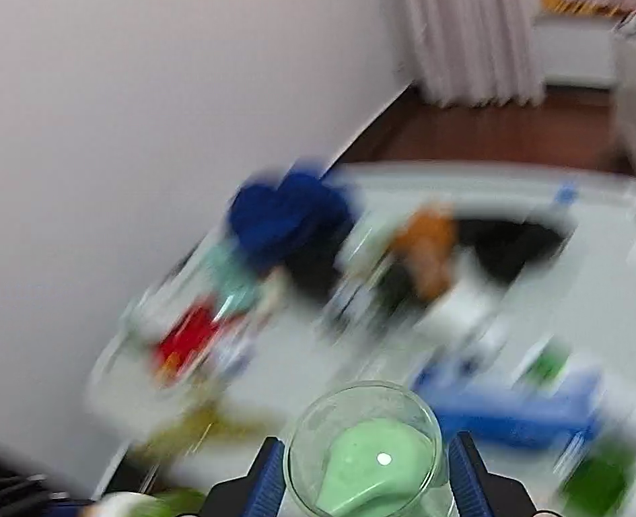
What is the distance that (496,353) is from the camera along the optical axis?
282mm

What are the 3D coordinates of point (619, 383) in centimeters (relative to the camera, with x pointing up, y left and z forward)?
(-7.9, -21.2, 22.6)

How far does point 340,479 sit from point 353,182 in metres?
0.520

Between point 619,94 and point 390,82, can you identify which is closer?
point 619,94

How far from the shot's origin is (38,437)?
53.1 cm

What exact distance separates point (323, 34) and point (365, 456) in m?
1.448

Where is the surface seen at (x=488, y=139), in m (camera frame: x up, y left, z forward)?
(0.500, -0.649, 1.501)

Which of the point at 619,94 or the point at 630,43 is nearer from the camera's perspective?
the point at 630,43

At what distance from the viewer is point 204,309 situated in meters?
0.411

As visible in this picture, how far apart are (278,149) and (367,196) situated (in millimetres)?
648

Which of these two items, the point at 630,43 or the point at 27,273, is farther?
the point at 630,43

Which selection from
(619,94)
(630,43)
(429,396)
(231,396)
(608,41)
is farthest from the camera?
(608,41)

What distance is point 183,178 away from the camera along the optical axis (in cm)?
84.2

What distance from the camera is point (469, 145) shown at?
1.502 metres

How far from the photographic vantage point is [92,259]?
65.7cm

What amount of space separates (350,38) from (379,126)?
0.408 m

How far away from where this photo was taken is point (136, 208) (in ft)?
2.429

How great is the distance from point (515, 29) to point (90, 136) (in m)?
1.734

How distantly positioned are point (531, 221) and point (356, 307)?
18.1cm

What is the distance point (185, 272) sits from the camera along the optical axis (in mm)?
530

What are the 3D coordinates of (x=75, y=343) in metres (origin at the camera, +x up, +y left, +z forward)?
(-0.123, 0.424, 0.619)

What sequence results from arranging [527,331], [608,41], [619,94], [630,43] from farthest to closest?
[608,41]
[619,94]
[630,43]
[527,331]

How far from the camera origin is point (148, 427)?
333mm
